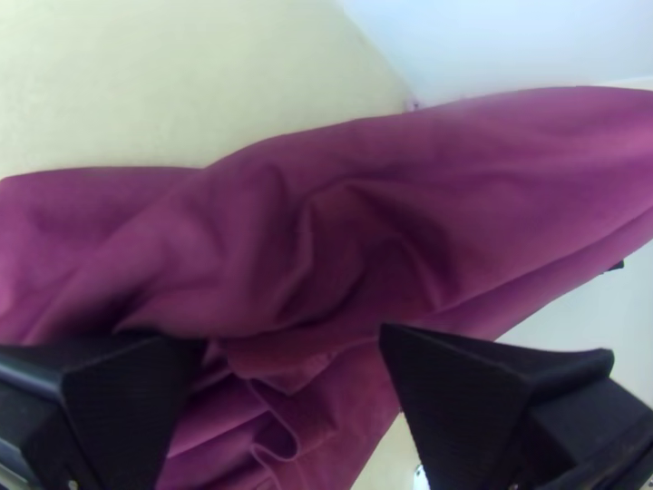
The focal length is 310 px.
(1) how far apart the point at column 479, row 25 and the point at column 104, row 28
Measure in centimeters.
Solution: 72.7 centimeters
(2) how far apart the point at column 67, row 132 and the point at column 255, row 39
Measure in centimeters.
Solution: 16.2 centimeters
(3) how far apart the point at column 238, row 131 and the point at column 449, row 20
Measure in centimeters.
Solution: 62.6 centimeters
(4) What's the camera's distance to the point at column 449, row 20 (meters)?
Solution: 0.507 meters
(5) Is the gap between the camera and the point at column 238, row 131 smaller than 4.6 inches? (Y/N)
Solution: N
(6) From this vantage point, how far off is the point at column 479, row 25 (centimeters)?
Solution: 51.2 centimeters
